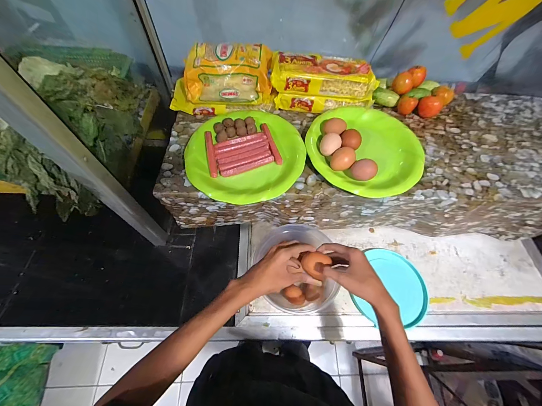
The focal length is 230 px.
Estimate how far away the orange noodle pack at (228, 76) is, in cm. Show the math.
Edge pixels: (183, 72), (268, 72)
Physical size ≈ 19.1 cm
Apparent size = 268 - 183 = 85 px
Distance from the camera = focal length · physical size / apparent size = 230 · 19.1 / 85 = 51.7 cm
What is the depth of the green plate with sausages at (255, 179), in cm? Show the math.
Edge pixels: (183, 157), (305, 157)
Physical size ≈ 25.1 cm
Apparent size = 305 - 183 = 122 px
Distance from the camera = focal length · physical size / apparent size = 230 · 25.1 / 122 = 47.3 cm
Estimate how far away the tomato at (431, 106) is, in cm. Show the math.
Edge pixels: (416, 106), (443, 106)
Physical size ≈ 6.4 cm
Apparent size = 443 - 416 = 27 px
Distance from the camera = focal length · physical size / apparent size = 230 · 6.4 / 27 = 54.5 cm
